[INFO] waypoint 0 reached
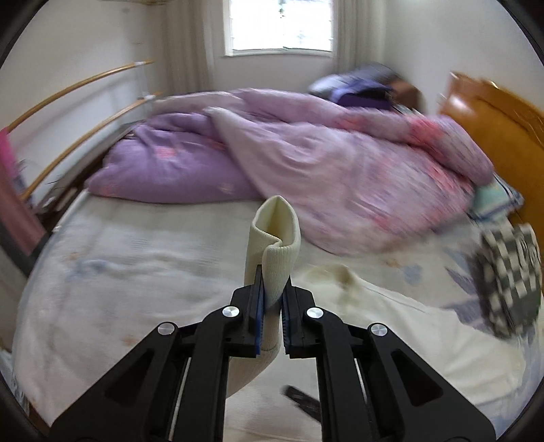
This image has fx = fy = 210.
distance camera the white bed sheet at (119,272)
41.2cm

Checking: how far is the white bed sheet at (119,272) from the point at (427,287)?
75.0cm

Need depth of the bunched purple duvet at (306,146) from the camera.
54.9cm

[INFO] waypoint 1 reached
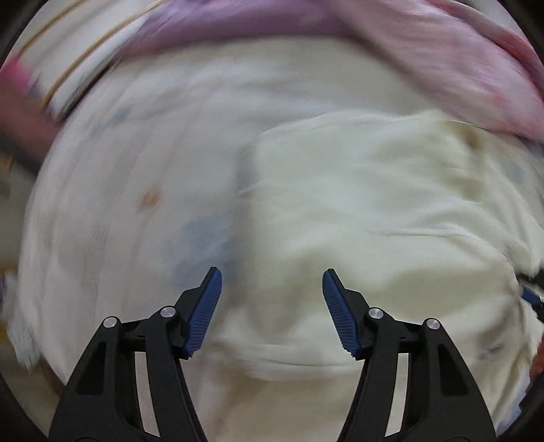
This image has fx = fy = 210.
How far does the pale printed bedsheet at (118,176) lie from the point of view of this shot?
22.5cm

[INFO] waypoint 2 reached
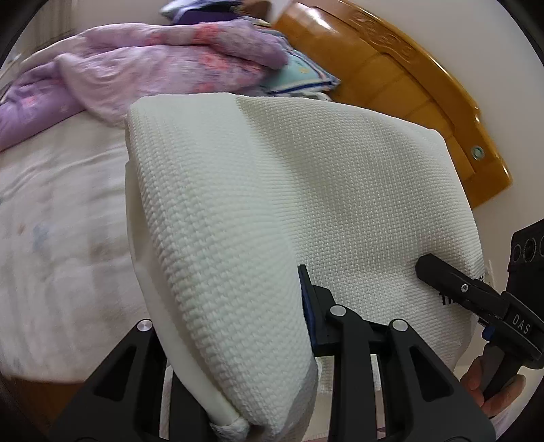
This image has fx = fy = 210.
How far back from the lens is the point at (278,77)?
85.2cm

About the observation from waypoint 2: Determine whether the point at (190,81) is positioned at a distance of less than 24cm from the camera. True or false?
False

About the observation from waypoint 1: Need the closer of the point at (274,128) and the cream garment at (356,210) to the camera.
The cream garment at (356,210)

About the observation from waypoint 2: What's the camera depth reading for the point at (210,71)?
61.8cm

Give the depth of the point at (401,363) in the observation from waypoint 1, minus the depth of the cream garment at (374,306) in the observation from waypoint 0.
-22.7cm

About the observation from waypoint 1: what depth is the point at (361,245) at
15.3cm

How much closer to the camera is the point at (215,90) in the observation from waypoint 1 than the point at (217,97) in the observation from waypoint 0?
66.3cm

